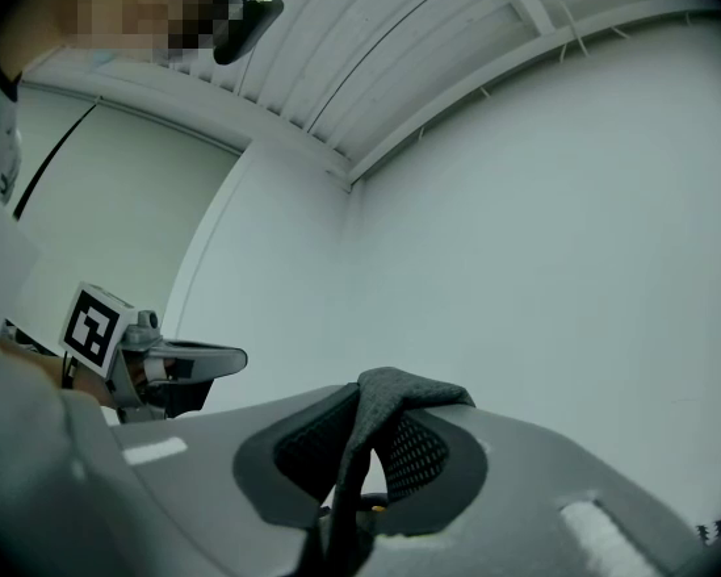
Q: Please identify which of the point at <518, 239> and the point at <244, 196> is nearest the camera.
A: the point at <518, 239>
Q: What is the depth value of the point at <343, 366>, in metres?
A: about 1.160 metres
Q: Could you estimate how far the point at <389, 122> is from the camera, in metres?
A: about 1.288 metres
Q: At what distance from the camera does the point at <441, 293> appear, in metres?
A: about 0.790 metres
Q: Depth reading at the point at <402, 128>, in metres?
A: about 1.174 metres
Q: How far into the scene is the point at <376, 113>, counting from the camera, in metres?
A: about 1.238 metres
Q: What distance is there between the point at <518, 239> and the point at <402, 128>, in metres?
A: about 1.159 metres
